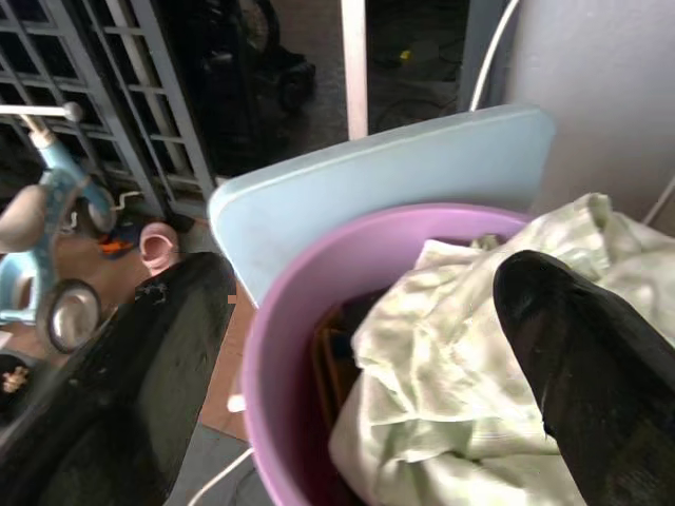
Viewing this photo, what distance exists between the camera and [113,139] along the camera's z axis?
1.114 meters

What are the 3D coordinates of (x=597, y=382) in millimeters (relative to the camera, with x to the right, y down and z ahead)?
(42, 21, 69)

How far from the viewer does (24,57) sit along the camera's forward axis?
105.1 cm

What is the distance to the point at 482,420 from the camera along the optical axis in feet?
0.963

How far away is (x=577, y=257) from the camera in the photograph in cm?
30.4

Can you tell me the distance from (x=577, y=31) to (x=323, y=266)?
61.4 cm

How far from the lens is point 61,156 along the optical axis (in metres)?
1.069

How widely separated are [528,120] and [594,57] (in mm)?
396

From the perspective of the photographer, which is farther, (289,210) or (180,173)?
(180,173)

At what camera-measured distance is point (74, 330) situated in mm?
971

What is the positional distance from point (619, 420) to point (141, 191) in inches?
51.45

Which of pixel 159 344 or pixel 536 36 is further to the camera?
pixel 536 36

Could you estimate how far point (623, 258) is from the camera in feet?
0.969

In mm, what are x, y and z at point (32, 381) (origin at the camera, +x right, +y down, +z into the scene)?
(-699, 296, 969)

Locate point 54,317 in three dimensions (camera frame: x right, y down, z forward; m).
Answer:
(-0.624, 0.146, 0.932)

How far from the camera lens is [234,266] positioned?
1.367 ft

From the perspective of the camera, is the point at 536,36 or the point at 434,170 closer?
the point at 434,170

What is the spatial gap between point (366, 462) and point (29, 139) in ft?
4.368

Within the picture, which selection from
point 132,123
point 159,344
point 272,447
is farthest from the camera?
point 132,123

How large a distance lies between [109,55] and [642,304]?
112.7 cm

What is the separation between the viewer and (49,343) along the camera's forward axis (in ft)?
3.042

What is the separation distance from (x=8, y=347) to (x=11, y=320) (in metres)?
0.078

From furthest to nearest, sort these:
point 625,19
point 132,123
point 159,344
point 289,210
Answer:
point 132,123 → point 625,19 → point 289,210 → point 159,344
